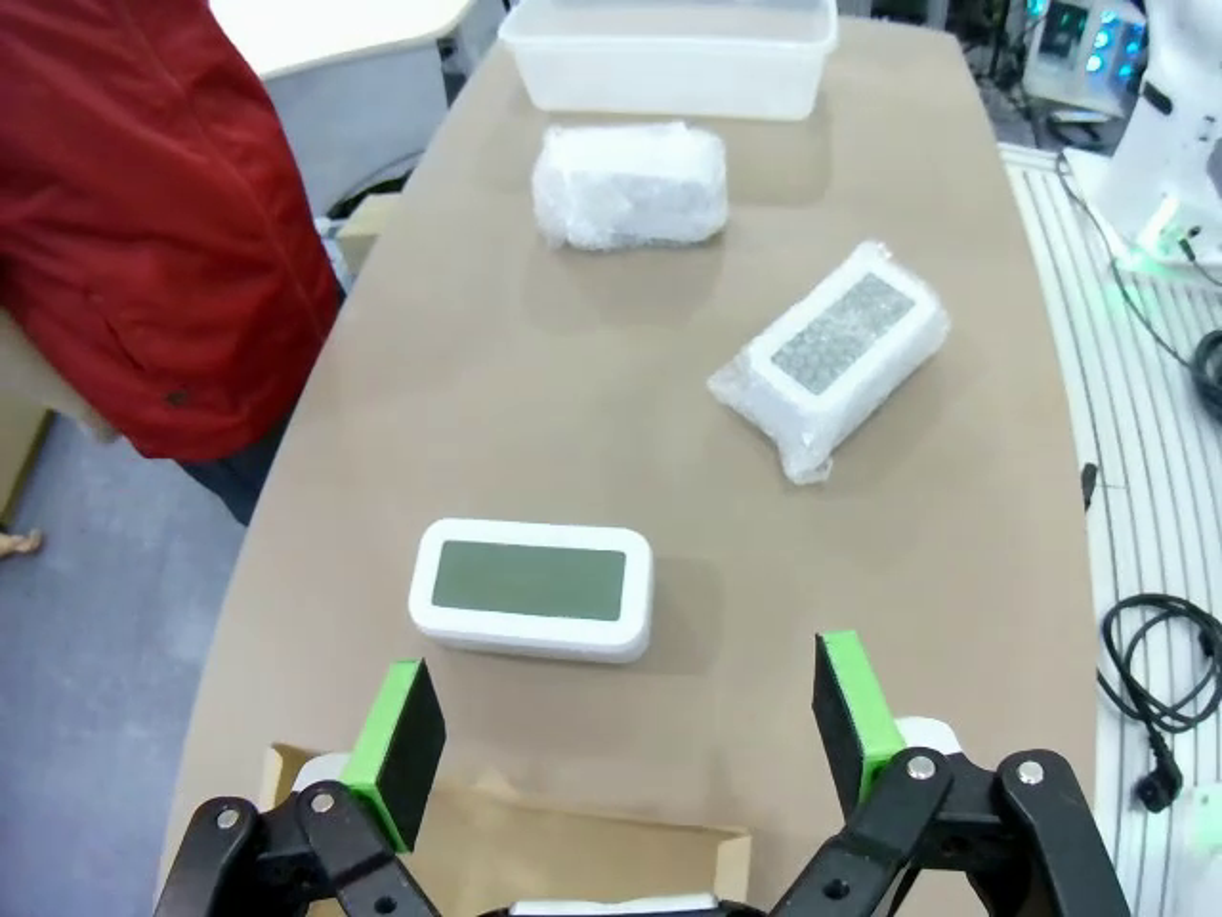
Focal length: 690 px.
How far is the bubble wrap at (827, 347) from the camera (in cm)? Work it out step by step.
Physical size: about 8.5 cm
Opposite edges: (792, 308), (879, 405)
Size in pixels = sqrt((879 - 792)^2 + (405 - 308)^2) = 130 px
Depth = focal length * physical size / size in pixels = 690 * 8.5 / 130 = 45.1 cm
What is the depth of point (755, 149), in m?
0.604
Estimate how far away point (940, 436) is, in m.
0.447
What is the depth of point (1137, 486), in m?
0.544
